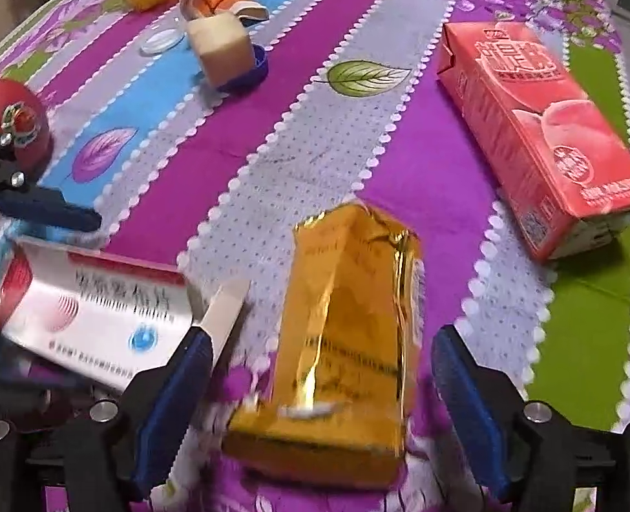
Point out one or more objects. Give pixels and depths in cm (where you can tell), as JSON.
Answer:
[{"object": "white lid", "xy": [161, 41], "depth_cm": 28.6}, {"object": "pink drink carton", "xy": [543, 138], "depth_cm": 15.0}, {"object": "red round pack", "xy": [0, 118], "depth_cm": 18.3}, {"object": "blue cap", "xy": [259, 69], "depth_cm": 22.7}, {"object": "crumpled gold carton", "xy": [349, 344]}]

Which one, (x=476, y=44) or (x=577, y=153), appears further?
(x=476, y=44)

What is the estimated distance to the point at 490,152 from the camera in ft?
0.583

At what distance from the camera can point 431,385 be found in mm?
145

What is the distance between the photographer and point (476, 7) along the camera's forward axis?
0.268 metres

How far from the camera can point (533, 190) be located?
0.150 meters

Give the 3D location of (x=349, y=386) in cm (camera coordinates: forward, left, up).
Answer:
(10.6, -1.0, -3.6)

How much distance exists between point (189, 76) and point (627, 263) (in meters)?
0.297

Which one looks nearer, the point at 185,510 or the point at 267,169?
the point at 185,510

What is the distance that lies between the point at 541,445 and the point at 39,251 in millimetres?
213

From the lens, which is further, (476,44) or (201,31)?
(201,31)

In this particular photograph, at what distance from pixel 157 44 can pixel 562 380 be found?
36.3 centimetres

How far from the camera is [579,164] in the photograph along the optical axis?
0.141 metres

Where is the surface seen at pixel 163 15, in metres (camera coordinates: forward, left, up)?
(0.314, 0.150, 0.230)

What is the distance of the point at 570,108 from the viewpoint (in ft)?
0.512

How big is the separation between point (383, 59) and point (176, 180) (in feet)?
0.508

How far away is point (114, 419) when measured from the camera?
74mm

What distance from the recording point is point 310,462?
4.10 inches
